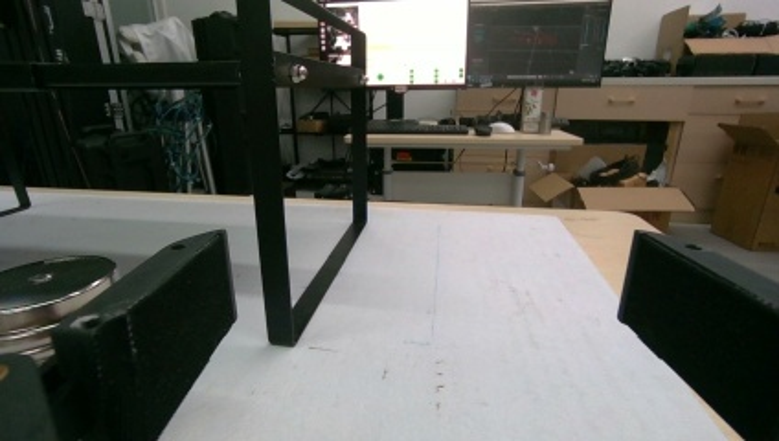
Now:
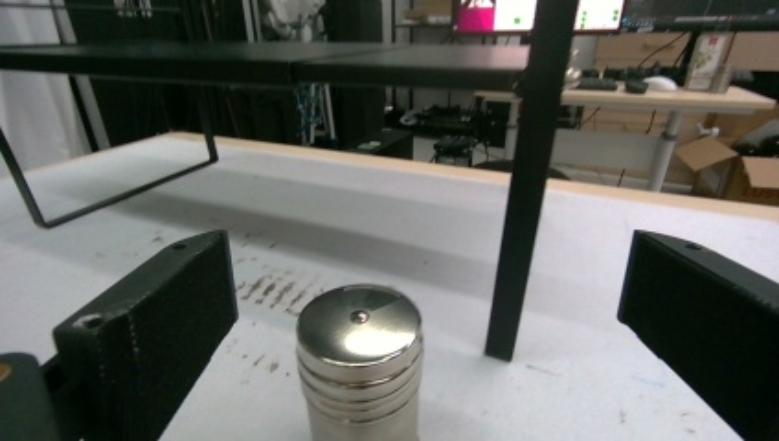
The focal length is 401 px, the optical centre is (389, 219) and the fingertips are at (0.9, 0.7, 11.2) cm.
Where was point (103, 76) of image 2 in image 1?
out of view
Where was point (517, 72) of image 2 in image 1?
[242, 62]
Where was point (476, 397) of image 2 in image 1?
[248, 381]
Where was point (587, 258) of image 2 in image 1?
[396, 256]
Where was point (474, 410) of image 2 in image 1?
[242, 393]
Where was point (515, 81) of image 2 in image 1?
[239, 71]
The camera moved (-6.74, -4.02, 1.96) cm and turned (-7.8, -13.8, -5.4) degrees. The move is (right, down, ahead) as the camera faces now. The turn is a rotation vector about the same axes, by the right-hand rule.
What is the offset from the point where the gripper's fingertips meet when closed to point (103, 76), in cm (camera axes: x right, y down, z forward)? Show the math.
In image 1: out of view, so can't triangulate
Depth by eye: about 25.0 cm
Right of the camera: about -18.0 cm
Down from the camera: about -9.0 cm
From the fingertips = (right, down, depth) - fingertips = (-18.0, -9.0, 25.0) - (0.9, 0.7, 11.2) = (-18.9, -9.7, 13.8) cm
Between the fingers? no
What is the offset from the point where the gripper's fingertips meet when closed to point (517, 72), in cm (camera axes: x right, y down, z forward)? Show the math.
In image 1: (242, 62)
Lens distortion: small
With the camera's turn undone = (242, 62) rotated by (7.8, 13.8, 5.4) degrees = (356, -3)
Disparity in x = 356 - 517 = -161 px
Pixels from centre = 356 - 389 = -33 px
Depth = (focal length * move right - pixels from centre * move ahead) / disparity = (401 * (-6.74) - (-33) * 1.96) / (-161) = (-2702.74 - (-64.68)) / (-161) = -2638.06 / (-161) = 16.4 cm
Right of the camera = (x - centre x) * depth / focal length = (517 - 389) * 16.4 / 401 = 5.2 cm
Down from the camera = (y - centre y) * depth / focal length = (72 - 219) * 16.4 / 401 = -6.0 cm
From the fingertips = (right, down, depth) - fingertips = (5.2, -6.0, 16.4) - (0.9, 0.7, 11.2) = (4.3, -6.7, 5.2) cm
Between the fingers? no
